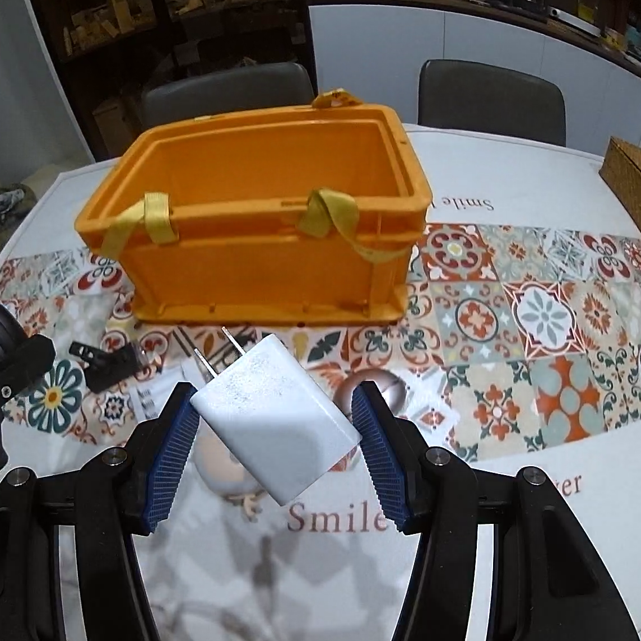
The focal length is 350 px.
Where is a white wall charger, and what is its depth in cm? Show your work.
Position in the image: (262, 405)
Edges: (224, 443), (306, 372)
Apparent size = sqrt((306 - 224)^2 + (443 - 372)^2) = 108 px
Physical size ≈ 3.4 cm
Distance = focal length * physical size / apparent size = 350 * 3.4 / 108 = 11.0 cm
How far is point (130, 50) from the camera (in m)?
1.12
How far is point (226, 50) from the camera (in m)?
1.09
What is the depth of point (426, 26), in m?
0.67
